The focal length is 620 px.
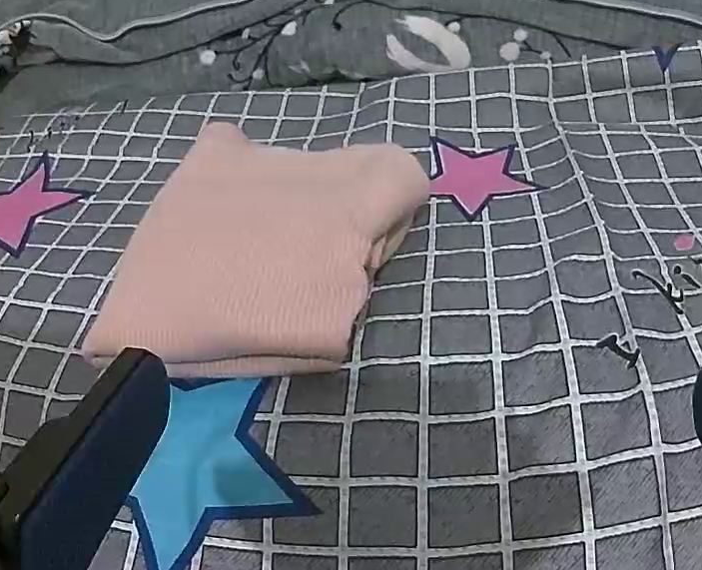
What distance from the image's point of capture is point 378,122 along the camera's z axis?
23.93 inches

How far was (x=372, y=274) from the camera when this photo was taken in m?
0.412

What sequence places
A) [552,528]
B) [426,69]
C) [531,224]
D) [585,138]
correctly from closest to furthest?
[552,528], [531,224], [585,138], [426,69]

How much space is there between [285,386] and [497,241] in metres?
0.198

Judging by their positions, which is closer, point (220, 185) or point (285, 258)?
point (285, 258)

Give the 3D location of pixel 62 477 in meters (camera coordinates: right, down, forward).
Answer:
(-0.043, 0.030, 0.081)

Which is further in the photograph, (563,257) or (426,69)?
(426,69)

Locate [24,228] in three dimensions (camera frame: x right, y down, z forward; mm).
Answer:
(-322, -43, 545)

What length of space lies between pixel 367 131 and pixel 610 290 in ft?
1.040

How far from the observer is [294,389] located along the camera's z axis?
369 millimetres

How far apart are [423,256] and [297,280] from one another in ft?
0.402

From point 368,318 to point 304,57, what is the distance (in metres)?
0.397

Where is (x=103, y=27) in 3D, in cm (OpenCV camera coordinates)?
(-33.4, -31.9, 71.0)

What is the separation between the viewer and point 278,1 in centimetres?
67.5

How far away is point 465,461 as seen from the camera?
1.046ft

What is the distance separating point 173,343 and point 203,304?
0.030 m

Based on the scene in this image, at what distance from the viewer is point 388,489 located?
317 mm

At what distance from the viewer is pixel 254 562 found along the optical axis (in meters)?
0.314

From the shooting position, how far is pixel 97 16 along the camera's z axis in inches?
28.45

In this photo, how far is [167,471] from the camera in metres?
0.348

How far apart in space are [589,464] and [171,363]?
0.248m

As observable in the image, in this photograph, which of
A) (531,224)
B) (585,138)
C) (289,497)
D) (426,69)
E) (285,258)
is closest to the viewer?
(289,497)

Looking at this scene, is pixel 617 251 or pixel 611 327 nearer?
pixel 611 327
